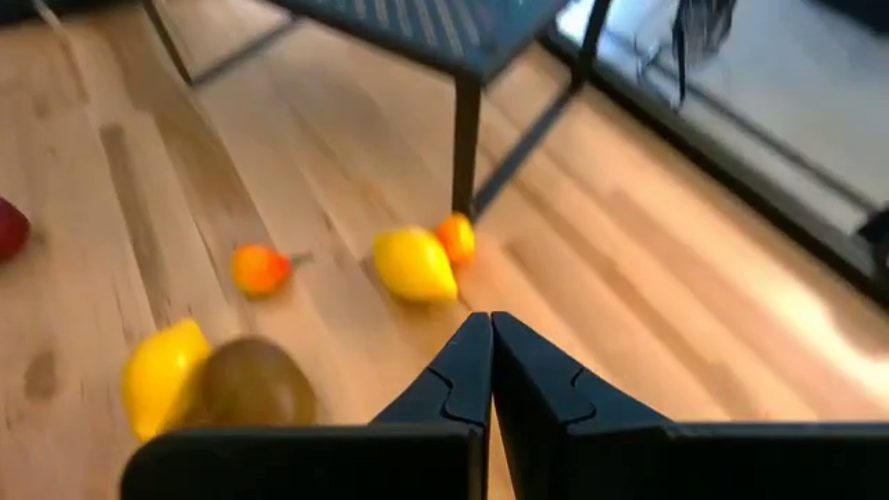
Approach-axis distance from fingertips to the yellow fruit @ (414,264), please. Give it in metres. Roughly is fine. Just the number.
0.16
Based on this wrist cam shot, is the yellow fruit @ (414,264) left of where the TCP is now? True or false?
true
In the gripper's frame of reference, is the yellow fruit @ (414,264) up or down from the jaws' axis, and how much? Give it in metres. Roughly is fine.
down: 0.05
